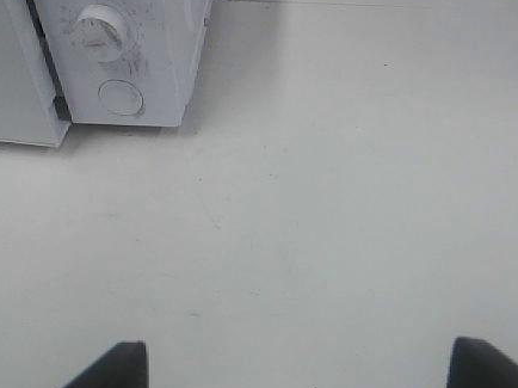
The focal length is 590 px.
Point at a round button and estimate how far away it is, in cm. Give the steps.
Position in the image: (122, 98)
Edges: (99, 97), (142, 97)
Apparent size = 142 − 99 = 43 px
True size ≈ 3.5 cm
Depth = focal length × true size ÷ apparent size = 590 × 3.5 ÷ 43 = 48.0 cm
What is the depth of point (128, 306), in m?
0.42
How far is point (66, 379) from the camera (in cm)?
38.0
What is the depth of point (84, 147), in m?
0.52
